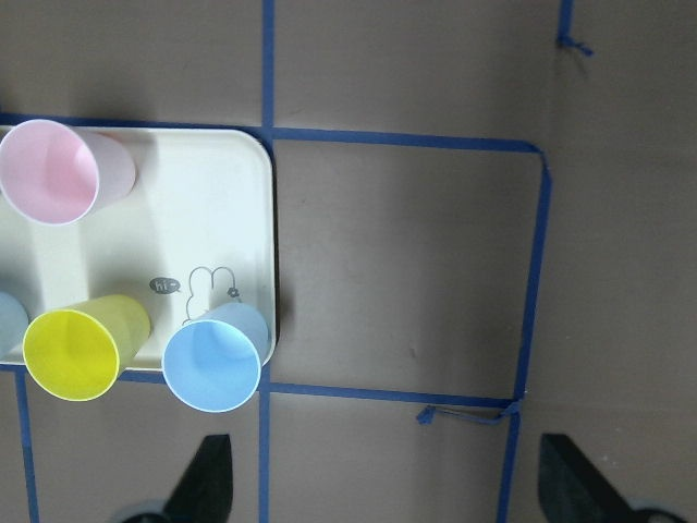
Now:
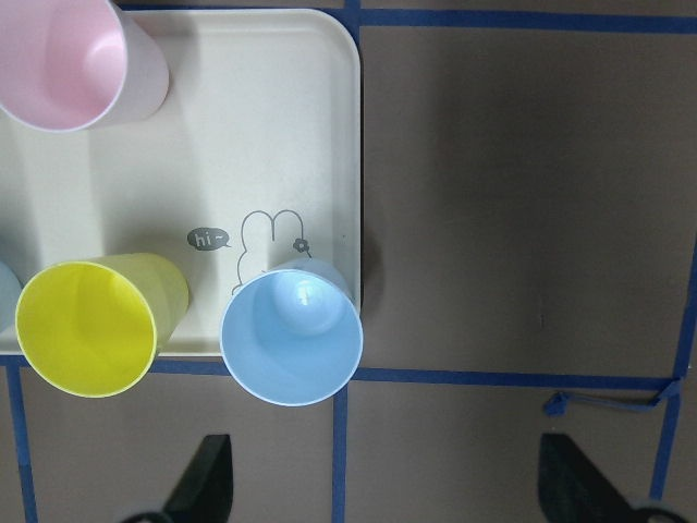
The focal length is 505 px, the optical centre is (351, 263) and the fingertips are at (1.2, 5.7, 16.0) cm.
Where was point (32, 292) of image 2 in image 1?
[34, 328]
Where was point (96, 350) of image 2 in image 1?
[79, 367]
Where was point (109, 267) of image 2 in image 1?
[87, 314]
